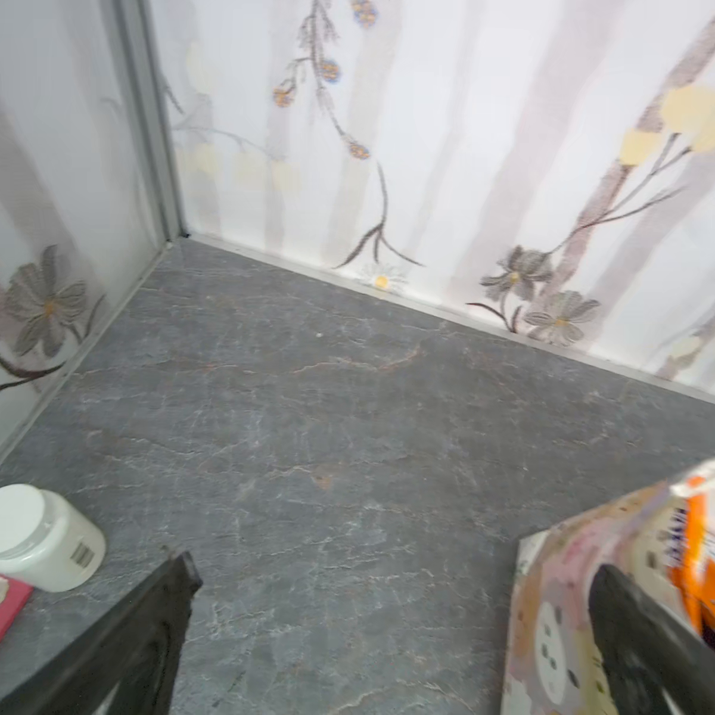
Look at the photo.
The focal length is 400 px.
Robot self-check: advance 50mm in gripper direction; still short of the small white bottle?
=> yes
does the gripper need to shift right to line up with the small white bottle
=> no
